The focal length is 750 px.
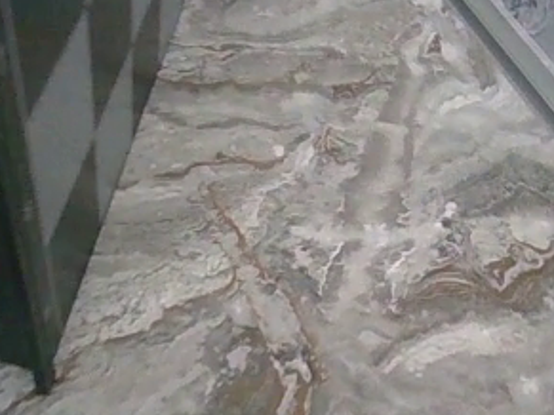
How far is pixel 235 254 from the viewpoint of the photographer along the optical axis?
0.235 metres

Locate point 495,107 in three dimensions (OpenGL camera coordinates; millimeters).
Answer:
(87, 39, -302)

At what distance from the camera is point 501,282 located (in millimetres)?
243

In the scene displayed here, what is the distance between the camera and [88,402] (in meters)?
0.195

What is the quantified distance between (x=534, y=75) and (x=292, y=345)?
0.259 meters

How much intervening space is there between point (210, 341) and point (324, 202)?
68 millimetres

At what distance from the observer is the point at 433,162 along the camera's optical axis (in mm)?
275

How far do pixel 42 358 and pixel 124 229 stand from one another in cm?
6.2

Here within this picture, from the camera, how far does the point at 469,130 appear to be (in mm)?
290

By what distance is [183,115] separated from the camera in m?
0.273

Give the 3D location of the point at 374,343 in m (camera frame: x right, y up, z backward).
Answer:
(0.029, -0.041, -0.220)

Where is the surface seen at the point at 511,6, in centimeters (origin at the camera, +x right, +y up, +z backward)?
(12.8, 10.9, -42.3)

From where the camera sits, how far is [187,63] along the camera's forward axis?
292 millimetres

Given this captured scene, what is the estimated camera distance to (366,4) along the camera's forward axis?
334mm

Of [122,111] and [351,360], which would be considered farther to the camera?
[122,111]

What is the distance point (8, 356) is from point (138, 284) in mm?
44

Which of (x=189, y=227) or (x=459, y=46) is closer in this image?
(x=189, y=227)

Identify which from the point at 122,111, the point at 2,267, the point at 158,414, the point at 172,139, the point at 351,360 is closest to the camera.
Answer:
the point at 2,267

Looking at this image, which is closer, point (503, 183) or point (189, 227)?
point (189, 227)

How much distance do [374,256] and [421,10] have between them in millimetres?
143

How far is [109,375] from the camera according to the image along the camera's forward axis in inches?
7.91

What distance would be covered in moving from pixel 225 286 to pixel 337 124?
3.41 inches

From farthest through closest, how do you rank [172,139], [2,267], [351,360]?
1. [172,139]
2. [351,360]
3. [2,267]
